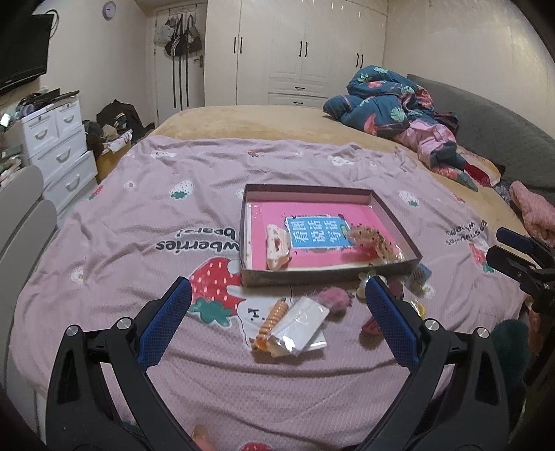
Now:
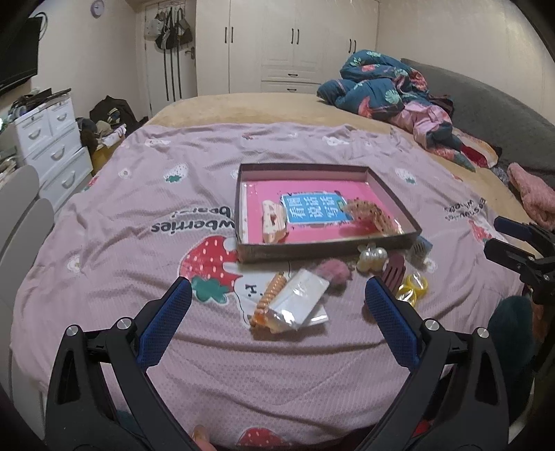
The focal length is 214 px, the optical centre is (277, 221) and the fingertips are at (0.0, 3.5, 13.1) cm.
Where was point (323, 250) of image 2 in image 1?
[324, 276]
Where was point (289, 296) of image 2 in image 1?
[290, 323]
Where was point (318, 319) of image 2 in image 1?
[317, 345]
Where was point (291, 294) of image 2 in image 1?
[292, 321]
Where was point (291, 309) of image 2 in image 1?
[292, 335]
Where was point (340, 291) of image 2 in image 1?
[339, 318]
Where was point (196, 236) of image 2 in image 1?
[201, 257]
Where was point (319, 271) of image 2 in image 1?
[320, 299]
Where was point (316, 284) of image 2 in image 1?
[316, 311]
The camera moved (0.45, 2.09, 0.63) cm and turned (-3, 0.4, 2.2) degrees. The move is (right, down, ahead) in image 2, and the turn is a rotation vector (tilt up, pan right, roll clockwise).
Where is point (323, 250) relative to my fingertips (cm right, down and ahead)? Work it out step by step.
Match in image 1: (324, 276)
Lens distortion: too large to triangulate
Estimated depth ≈ 28.4 cm
Right of the camera = (x − centre x) × depth / focal length = (323 − 277) × 28.4 / 214 = 6.1 cm
Down from the camera = (y − centre y) × depth / focal length = (250 − 221) × 28.4 / 214 = 3.8 cm
Offset = (right, down, depth) − fingertips = (6.1, 3.8, 28.4) − (0.0, 3.5, 13.1) = (6.1, 0.3, 15.3) cm
Would closing now pinch that exact spot? no
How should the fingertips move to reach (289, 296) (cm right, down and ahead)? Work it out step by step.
Match in image 1: (290, 323)
Lens distortion: too large to triangulate
Estimated depth ≈ 21.3 cm
Right of the camera ≈ 1.3 cm
Down from the camera ≈ 7.8 cm
Offset = (right, down, depth) − fingertips = (1.3, 7.8, 21.3) − (0.0, 3.5, 13.1) = (1.3, 4.3, 8.2) cm
Would closing now pinch that exact spot? no
